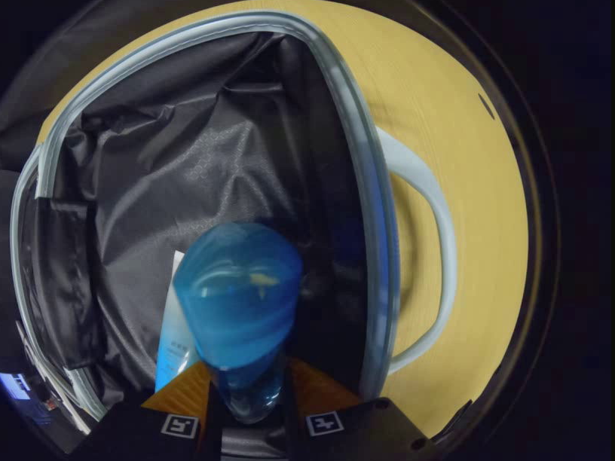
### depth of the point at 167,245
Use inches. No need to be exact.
6 in

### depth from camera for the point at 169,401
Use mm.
68 mm

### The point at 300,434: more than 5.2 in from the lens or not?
nope

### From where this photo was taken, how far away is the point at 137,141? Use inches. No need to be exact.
6 in

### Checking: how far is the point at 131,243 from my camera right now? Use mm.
149 mm

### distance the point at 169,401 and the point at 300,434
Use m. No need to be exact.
0.06 m

